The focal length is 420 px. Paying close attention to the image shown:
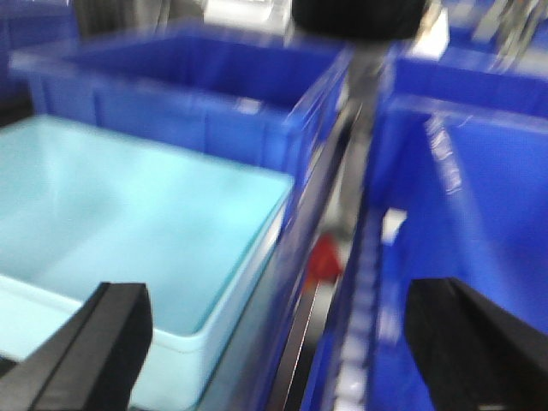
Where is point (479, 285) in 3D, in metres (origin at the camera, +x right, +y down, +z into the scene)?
(0.124, 0.057, 0.257)

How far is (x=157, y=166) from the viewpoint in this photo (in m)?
0.51

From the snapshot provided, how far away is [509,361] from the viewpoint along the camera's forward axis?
8.4 centimetres

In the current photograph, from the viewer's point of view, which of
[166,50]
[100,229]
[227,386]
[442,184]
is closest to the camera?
[227,386]

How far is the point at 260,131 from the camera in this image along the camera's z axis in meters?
0.48

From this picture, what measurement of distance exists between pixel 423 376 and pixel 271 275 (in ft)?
1.16

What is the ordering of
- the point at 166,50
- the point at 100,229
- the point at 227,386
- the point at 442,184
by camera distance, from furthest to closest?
1. the point at 166,50
2. the point at 100,229
3. the point at 442,184
4. the point at 227,386

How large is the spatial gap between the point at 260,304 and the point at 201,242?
11.6cm

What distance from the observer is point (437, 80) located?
87.9 centimetres

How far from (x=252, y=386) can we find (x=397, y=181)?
0.38 metres

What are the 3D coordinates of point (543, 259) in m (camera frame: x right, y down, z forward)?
(0.342, 0.087, 0.541)

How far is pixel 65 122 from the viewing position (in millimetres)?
555

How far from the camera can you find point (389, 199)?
2.126 feet

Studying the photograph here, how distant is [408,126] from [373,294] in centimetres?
23.3

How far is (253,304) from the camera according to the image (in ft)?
1.34

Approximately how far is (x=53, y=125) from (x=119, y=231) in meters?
0.16

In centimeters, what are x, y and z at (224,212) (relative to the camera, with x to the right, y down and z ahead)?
(-6.0, 2.6, 52.2)

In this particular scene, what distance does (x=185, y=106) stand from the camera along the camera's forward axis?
19.39 inches

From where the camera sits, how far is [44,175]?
52.7 centimetres

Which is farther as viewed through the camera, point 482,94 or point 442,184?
point 482,94

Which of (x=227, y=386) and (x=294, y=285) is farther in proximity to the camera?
(x=294, y=285)

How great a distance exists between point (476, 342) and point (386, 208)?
56.9 centimetres

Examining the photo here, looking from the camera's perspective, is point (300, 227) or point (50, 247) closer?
point (50, 247)
